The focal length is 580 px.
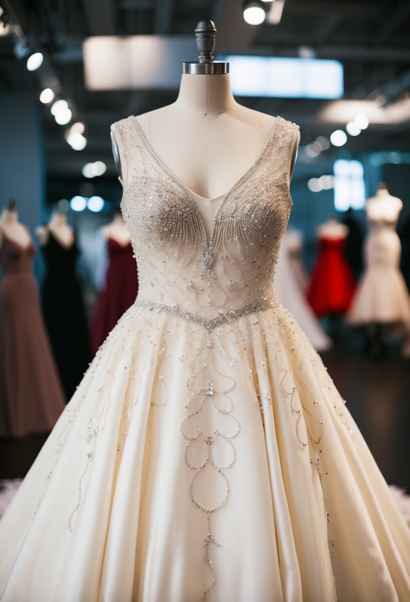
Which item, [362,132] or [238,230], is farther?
[362,132]

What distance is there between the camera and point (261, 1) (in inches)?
145

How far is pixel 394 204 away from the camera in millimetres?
6156

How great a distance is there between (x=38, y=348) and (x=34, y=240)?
9.57ft

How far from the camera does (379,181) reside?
29.6 feet

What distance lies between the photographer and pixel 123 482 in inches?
53.7

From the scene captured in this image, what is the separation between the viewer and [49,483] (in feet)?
5.06

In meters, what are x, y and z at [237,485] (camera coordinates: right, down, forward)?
(0.08, 0.43, 1.37)

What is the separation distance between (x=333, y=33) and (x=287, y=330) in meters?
5.60

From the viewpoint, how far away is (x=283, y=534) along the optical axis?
4.36 feet

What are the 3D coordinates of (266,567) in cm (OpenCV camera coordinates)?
(14, 59, 128)

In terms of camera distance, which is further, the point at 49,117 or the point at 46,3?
the point at 49,117

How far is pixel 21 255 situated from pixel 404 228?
5.95 meters

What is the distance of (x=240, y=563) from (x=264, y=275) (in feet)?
2.49

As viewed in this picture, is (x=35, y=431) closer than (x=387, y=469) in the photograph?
No

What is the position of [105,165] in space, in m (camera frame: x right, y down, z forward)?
(-1.87, -2.53, 10.91)

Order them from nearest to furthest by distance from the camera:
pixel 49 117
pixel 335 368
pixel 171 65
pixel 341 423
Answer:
pixel 341 423 → pixel 171 65 → pixel 335 368 → pixel 49 117

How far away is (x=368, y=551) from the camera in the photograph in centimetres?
146

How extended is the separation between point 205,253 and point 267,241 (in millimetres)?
181

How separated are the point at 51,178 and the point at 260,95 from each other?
6196 mm

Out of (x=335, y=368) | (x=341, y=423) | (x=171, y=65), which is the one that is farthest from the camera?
(x=335, y=368)

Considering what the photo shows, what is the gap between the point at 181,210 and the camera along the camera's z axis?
1.57 meters

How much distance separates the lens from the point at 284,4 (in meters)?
4.52
